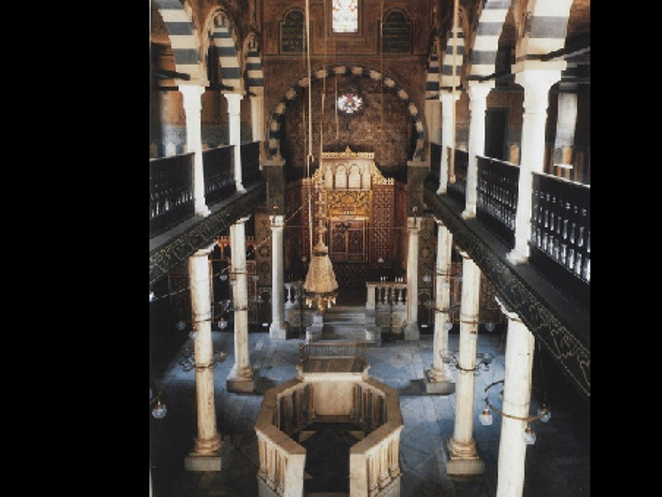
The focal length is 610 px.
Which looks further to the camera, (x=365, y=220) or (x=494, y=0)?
(x=365, y=220)

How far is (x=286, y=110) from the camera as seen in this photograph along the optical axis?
16263 mm

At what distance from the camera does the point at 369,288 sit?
50.6ft

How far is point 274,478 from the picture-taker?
891 centimetres

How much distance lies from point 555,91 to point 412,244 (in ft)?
16.4

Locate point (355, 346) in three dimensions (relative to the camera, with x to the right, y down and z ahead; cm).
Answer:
(54, 220, 1362)

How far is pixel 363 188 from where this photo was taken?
52.7 feet

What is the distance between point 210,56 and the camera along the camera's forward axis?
15.5 metres

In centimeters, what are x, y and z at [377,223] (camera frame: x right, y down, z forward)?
(127, -68, 1661)

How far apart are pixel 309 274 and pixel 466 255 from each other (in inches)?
121

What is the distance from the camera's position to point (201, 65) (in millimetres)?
9474

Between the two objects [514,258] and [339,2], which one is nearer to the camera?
[514,258]

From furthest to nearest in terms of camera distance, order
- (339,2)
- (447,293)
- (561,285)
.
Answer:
(339,2)
(447,293)
(561,285)

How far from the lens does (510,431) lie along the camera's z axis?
253 inches

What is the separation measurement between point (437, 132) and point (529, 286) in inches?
394

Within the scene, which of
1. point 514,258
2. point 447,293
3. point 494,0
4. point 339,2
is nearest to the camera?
point 514,258

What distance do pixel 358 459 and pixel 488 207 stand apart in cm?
392

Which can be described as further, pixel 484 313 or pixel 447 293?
pixel 484 313

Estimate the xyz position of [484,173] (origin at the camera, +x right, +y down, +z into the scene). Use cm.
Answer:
(201, -98, 784)

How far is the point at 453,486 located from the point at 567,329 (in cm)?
601

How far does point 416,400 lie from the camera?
12.3 meters

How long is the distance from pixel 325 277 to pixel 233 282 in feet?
19.0

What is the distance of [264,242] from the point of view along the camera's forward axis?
15689 mm
